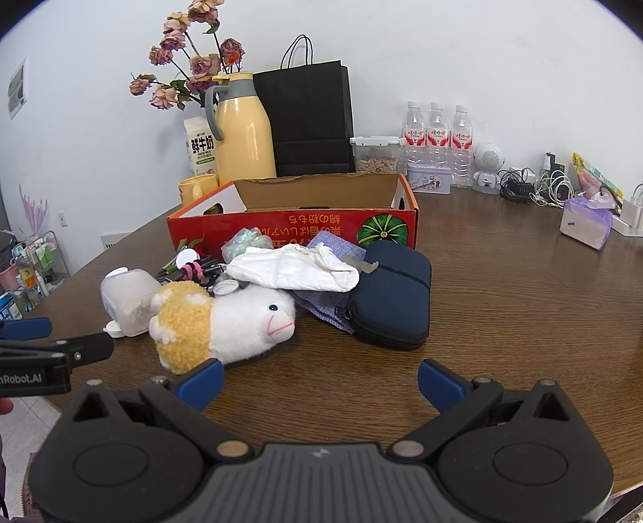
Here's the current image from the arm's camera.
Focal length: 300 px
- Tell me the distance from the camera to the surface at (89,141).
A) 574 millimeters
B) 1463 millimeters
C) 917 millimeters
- C
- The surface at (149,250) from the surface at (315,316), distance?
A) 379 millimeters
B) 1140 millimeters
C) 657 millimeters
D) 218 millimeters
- A
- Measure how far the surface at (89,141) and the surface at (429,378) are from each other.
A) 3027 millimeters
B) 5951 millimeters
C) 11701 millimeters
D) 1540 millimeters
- D
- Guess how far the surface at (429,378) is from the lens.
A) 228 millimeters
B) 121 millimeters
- B
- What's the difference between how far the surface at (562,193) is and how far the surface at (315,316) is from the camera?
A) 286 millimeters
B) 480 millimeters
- A
